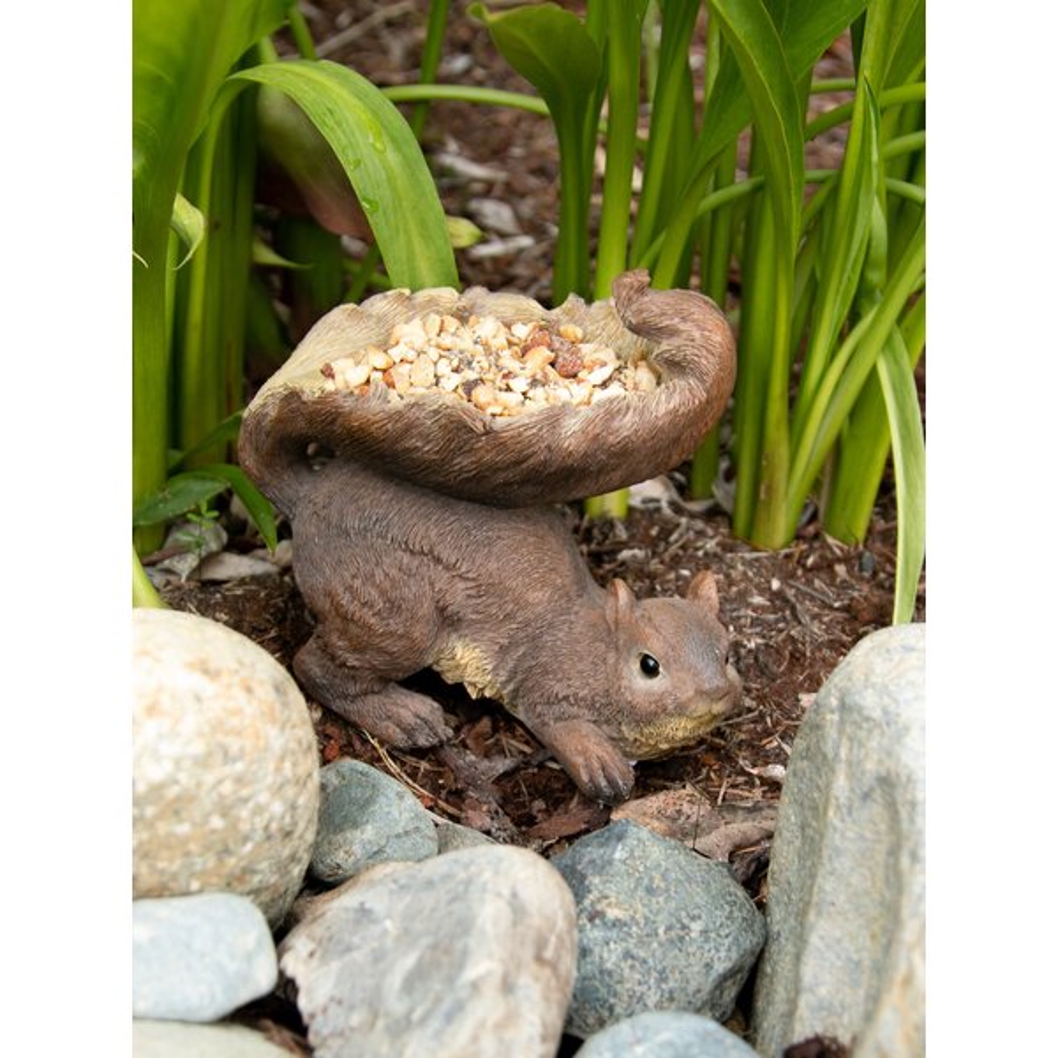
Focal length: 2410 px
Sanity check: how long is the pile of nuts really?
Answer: Measured along its longest side, the pile of nuts is about 14.9 centimeters.
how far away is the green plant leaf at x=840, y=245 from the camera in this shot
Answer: Looking through the camera, the green plant leaf at x=840, y=245 is about 116.6 centimeters away.
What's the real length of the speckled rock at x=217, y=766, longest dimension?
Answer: A ruler laid along the speckled rock at x=217, y=766 would read about 12.4 centimeters.
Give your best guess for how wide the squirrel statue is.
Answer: The squirrel statue measures 24.7 centimeters across.
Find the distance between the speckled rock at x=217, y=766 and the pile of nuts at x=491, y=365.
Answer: The speckled rock at x=217, y=766 and the pile of nuts at x=491, y=365 sit about 25.4 centimeters from each other.
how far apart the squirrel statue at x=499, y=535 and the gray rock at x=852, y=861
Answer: The Euclidean distance from the squirrel statue at x=499, y=535 to the gray rock at x=852, y=861 measures 23.5 centimeters.
